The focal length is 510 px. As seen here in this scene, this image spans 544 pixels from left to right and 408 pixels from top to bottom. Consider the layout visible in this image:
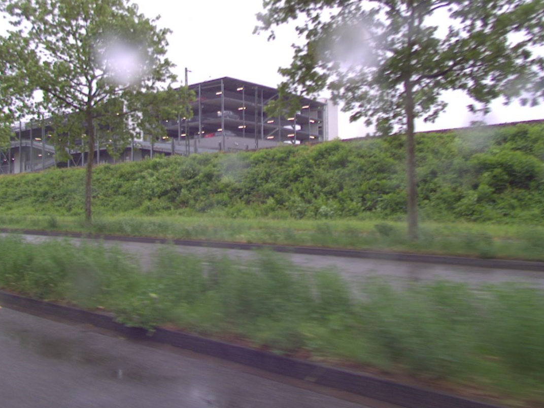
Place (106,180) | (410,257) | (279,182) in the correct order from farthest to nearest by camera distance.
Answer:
(106,180), (279,182), (410,257)

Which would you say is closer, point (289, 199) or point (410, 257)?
point (410, 257)

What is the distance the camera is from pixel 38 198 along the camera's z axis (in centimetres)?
5298

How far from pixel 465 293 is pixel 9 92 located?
660 inches

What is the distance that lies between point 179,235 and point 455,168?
56.4 feet

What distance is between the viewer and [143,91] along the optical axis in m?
22.9

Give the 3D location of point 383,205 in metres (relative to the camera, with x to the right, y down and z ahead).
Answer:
(5.82, 0.05, 27.69)

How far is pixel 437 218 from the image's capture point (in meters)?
24.8

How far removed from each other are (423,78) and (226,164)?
86.7ft

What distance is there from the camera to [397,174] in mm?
30913

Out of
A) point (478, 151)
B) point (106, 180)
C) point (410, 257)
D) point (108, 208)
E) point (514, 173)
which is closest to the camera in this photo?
point (410, 257)

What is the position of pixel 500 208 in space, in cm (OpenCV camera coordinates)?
(1035, 17, 2450)

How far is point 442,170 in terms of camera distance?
28945mm

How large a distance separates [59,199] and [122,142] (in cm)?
3036

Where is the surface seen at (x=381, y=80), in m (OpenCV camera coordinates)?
(2.92, -3.23, 13.97)

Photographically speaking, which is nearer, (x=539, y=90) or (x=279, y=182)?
(x=539, y=90)

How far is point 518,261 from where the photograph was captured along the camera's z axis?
35.8 ft

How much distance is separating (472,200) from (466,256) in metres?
14.3

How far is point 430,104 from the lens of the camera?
16.2 metres

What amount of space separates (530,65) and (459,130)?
20673mm

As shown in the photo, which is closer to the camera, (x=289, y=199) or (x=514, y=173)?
(x=514, y=173)

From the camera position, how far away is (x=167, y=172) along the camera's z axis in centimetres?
4545

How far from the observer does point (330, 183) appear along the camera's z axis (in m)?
32.4
